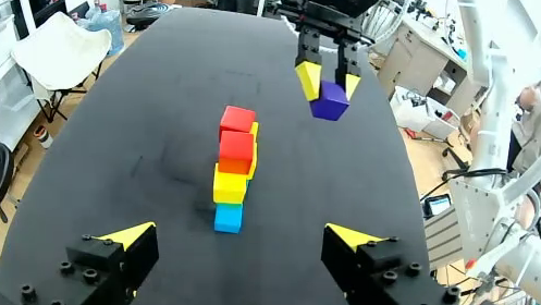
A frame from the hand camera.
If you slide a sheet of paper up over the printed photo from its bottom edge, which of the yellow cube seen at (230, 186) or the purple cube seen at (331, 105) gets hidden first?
the yellow cube
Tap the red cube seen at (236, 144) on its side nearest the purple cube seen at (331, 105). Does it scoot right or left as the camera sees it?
left
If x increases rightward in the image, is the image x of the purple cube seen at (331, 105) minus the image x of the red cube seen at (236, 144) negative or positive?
positive
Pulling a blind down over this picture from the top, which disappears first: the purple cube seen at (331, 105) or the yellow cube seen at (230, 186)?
the purple cube
